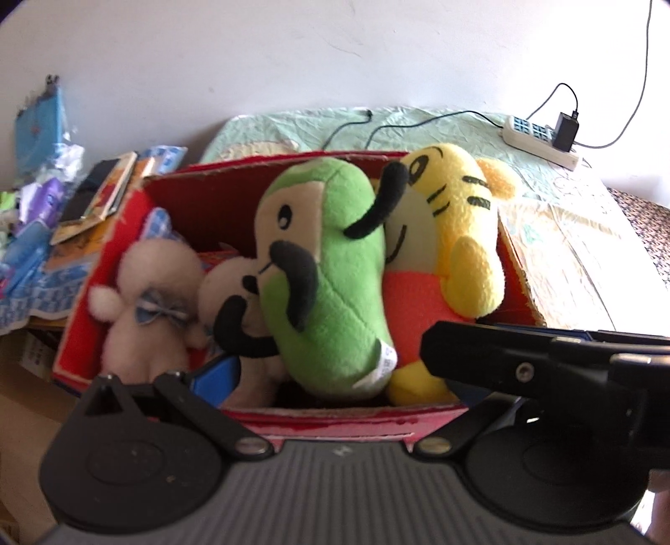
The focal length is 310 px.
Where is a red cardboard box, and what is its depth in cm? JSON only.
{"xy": [210, 203], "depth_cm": 25.3}
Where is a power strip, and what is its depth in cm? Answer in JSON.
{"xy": [524, 135], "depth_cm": 46.1}
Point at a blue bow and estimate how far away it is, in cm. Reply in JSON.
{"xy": [152, 303], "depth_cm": 18.0}
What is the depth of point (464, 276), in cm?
14.7
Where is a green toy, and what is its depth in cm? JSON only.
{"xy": [319, 216], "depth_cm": 14.1}
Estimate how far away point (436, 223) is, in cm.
16.1
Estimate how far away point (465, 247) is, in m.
0.145
